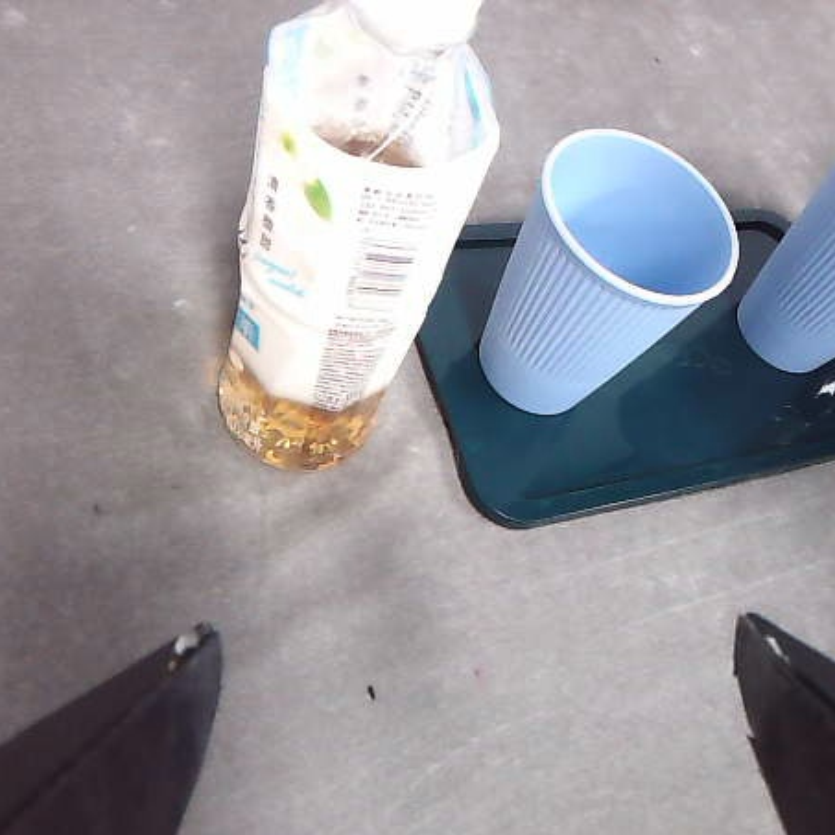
1. Tell me the gap between the fingertips and the tray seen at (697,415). (Unit: cm)
31.3 cm.
2. fingertips—the label seen at (345,238) distance, in cm?
13.3 cm.
